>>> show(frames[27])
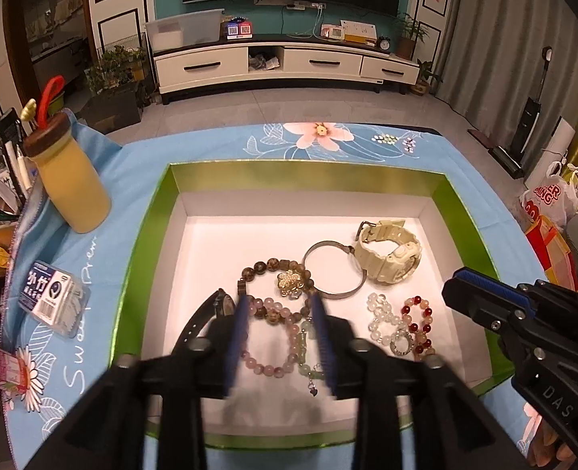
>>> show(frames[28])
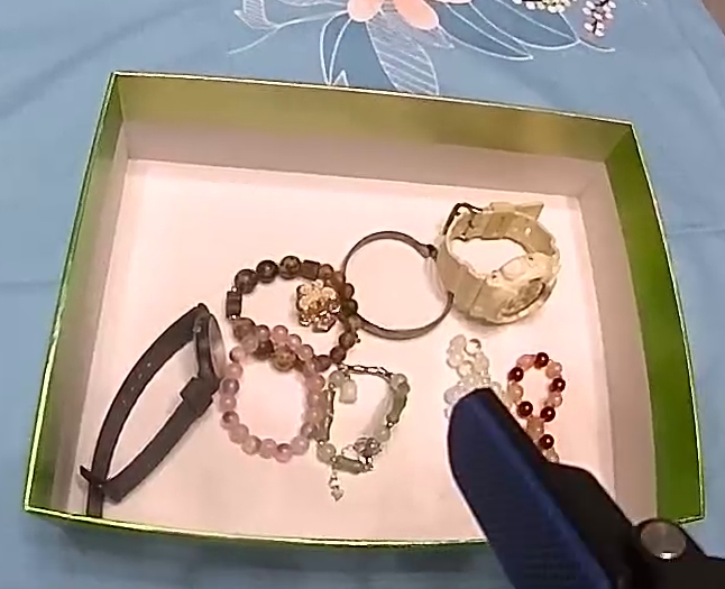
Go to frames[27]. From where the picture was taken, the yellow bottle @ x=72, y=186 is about nineteen centimetres away.
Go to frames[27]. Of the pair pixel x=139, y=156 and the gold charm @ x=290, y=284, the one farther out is pixel x=139, y=156.
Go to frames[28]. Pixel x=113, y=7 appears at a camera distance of forty centimetres.
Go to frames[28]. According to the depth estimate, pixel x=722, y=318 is forty centimetres from the camera.
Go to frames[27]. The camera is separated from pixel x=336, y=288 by twenty-one centimetres.
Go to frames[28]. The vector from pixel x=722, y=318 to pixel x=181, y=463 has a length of thirty-three centimetres.
